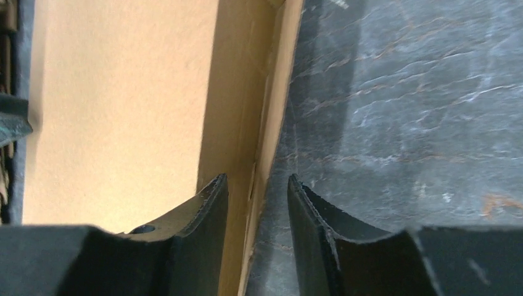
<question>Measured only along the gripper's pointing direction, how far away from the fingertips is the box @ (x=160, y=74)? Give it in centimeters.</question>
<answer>4.2 centimeters</answer>
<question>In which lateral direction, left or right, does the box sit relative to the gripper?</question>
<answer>left</answer>
